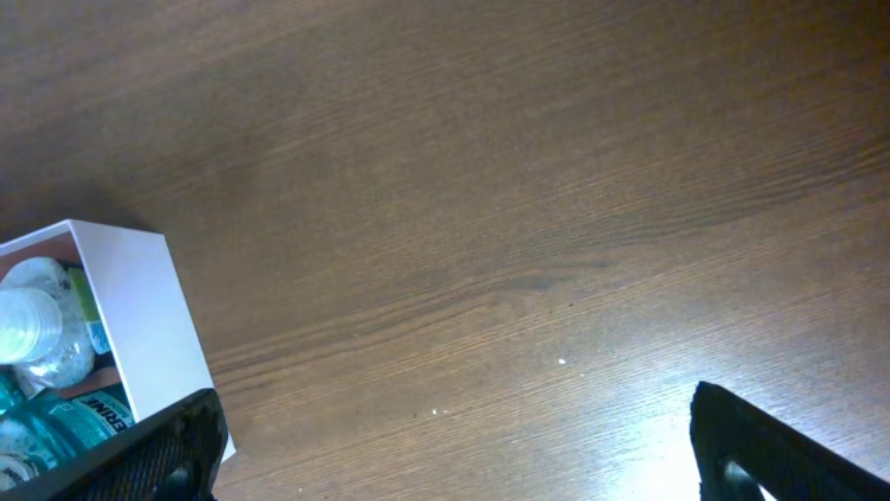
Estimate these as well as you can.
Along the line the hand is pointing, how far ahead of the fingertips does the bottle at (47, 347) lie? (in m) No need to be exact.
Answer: 0.14 m.
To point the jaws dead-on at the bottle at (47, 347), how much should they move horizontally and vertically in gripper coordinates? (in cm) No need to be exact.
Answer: 23 cm to the left, 9 cm down.
